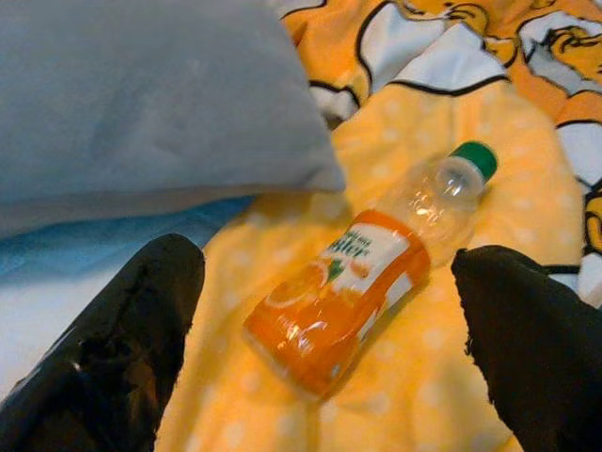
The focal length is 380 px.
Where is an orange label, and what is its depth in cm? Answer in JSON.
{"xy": [312, 324], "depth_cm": 19.0}
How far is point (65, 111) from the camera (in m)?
0.173
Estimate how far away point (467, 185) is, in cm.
24.4
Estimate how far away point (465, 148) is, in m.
0.248
